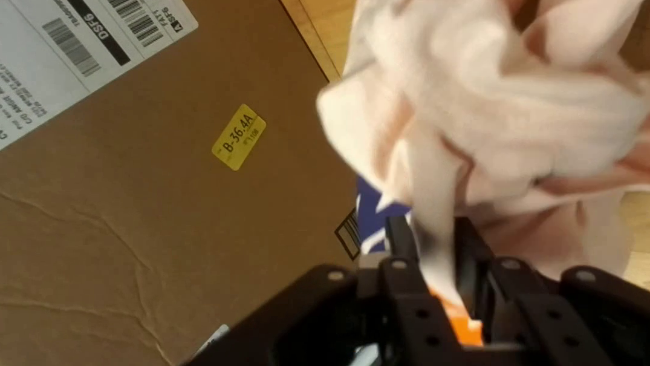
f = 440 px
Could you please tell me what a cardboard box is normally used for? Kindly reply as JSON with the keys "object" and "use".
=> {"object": "cardboard box", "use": "packing, shipping or storing items"}
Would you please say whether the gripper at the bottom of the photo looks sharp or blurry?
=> Rather blurry
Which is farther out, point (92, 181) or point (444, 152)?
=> point (92, 181)
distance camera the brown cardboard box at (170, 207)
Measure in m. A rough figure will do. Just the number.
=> 0.31
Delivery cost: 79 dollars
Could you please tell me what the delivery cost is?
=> 79 dollars
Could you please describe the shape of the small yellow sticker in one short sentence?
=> The yellow sticker is rectangular.
